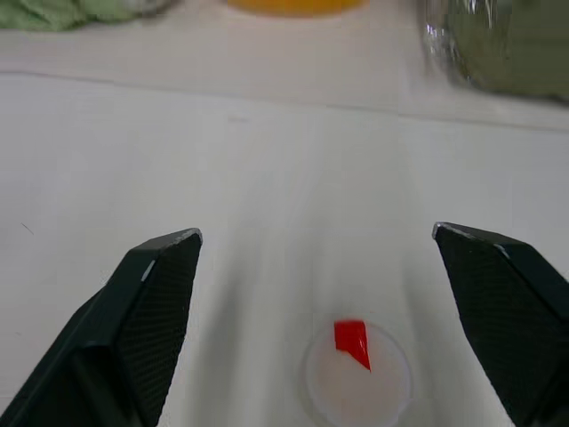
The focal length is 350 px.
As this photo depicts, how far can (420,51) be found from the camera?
0.268 metres

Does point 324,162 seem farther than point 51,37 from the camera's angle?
No

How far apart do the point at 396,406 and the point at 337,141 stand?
138 millimetres

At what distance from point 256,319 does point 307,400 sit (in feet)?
0.114

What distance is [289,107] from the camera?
0.223 metres

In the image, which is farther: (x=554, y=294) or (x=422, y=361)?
(x=422, y=361)

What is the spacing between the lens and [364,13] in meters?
0.307

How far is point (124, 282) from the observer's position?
6.6cm

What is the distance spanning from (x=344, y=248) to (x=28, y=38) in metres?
0.289

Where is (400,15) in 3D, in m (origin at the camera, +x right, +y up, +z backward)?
(0.102, 0.172, -0.305)

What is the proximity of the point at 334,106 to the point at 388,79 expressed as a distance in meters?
0.053

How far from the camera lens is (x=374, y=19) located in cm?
30.0

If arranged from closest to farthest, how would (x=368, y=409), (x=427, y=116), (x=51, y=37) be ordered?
(x=368, y=409)
(x=427, y=116)
(x=51, y=37)

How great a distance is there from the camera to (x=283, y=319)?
138mm

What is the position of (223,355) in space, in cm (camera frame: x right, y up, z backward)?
(-2.3, -5.4, -12.9)

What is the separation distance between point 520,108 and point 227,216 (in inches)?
8.07

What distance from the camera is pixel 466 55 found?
217 mm

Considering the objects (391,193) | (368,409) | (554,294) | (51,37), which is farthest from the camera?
(51,37)

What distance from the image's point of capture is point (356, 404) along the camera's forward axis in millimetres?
117

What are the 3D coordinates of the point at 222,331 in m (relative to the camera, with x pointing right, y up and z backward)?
(-0.024, -0.047, -0.135)

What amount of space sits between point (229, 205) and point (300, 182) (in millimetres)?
39

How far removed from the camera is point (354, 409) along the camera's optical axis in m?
0.116
